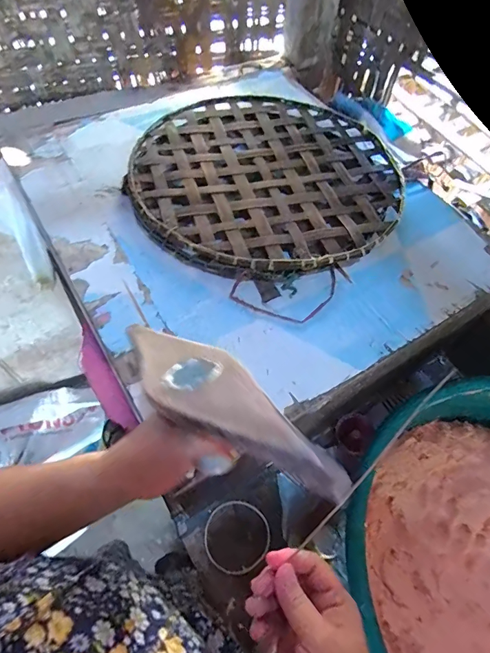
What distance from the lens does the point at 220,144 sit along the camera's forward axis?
594mm

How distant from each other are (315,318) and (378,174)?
26.9 centimetres

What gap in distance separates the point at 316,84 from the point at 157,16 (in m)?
0.405

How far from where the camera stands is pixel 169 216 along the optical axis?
1.606 ft

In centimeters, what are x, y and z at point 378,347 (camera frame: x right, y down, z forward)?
(15.0, 2.4, 43.5)

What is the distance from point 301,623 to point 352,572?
135 millimetres

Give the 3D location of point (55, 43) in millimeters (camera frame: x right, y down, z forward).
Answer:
(-372, -556, 757)

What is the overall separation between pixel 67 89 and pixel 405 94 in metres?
0.792

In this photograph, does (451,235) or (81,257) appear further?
(451,235)

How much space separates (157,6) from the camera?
2.561ft

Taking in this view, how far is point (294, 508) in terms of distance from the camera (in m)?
0.563

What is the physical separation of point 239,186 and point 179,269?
0.517 ft

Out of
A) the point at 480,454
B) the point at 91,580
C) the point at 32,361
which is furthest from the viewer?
the point at 32,361

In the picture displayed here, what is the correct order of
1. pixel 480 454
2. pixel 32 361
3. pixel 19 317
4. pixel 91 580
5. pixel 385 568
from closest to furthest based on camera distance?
pixel 91 580
pixel 385 568
pixel 480 454
pixel 19 317
pixel 32 361

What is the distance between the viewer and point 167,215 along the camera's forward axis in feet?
1.607

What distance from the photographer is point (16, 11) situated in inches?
27.42

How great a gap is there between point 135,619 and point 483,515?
0.443 m

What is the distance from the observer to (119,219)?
519 mm

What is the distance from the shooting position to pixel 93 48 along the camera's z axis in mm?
782

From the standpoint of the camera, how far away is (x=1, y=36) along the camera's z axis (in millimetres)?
717

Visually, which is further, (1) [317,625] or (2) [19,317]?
(2) [19,317]

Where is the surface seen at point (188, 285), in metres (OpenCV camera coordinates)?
(-0.068, -0.049, 0.465)
